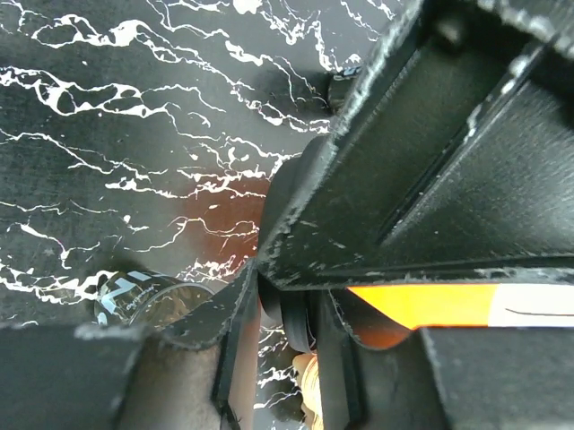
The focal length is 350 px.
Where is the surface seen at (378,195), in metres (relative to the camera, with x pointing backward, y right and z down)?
(-0.084, 0.021, -0.005)

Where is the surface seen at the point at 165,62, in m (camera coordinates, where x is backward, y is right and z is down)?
(-0.319, -0.114, -0.143)

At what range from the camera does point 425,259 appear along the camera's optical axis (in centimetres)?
8.1

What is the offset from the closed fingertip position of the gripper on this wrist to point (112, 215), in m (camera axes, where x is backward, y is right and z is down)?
(-0.162, -0.157, -0.022)

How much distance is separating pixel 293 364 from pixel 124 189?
0.392 meters

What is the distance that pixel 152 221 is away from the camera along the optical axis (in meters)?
0.340

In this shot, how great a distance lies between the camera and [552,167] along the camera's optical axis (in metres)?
0.067

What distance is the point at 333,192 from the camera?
3.50 inches

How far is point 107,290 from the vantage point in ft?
0.974

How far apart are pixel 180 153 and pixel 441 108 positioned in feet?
1.024

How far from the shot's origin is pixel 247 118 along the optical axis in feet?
1.320

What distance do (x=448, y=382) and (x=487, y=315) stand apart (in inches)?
12.76

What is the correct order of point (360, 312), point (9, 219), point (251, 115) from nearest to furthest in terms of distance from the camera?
point (360, 312) < point (9, 219) < point (251, 115)

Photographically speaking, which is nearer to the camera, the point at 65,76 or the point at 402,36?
the point at 402,36

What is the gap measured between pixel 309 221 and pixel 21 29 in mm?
276

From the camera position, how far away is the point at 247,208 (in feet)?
1.403

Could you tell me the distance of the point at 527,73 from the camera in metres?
0.063

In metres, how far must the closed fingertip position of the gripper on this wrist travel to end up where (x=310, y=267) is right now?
0.056

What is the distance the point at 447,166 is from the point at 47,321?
33.2 centimetres

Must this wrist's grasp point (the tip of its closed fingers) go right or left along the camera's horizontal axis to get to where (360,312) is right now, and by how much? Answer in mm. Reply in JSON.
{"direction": "right", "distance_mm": 19}

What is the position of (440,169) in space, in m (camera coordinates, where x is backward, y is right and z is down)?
(-0.076, 0.033, -0.011)

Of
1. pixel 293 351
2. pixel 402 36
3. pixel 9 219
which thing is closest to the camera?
pixel 402 36

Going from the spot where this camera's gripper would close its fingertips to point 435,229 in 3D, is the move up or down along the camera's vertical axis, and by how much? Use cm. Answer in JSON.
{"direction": "up", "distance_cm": 1.7}

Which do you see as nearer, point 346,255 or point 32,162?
point 346,255

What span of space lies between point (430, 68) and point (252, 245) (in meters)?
0.388

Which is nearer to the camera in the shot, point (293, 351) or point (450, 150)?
point (450, 150)

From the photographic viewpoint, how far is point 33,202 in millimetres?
265
